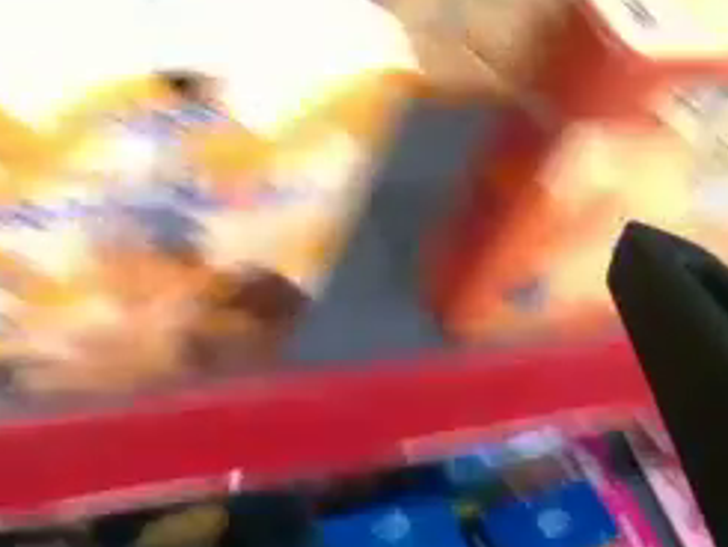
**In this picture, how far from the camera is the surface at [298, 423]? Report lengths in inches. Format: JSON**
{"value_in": 13.8}

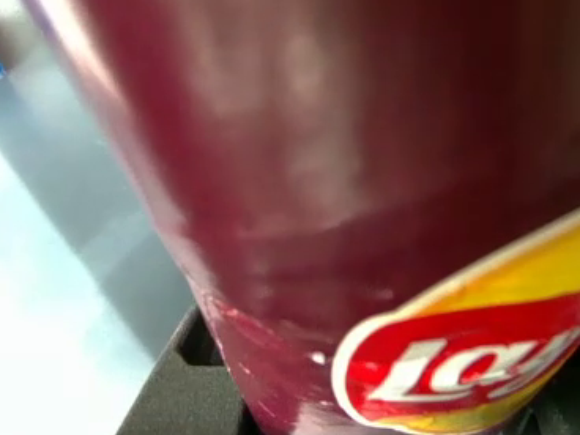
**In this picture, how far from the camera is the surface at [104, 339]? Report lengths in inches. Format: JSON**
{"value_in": 10.8}

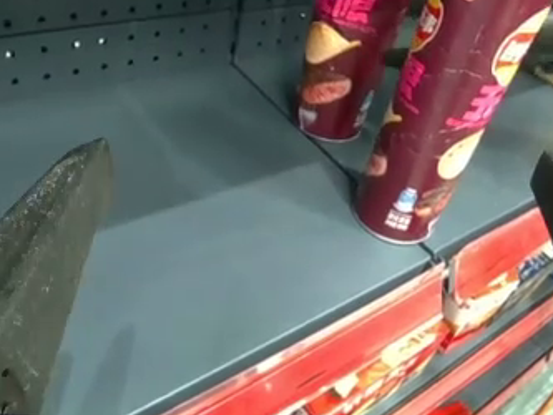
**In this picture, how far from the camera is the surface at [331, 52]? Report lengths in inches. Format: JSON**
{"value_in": 16.9}

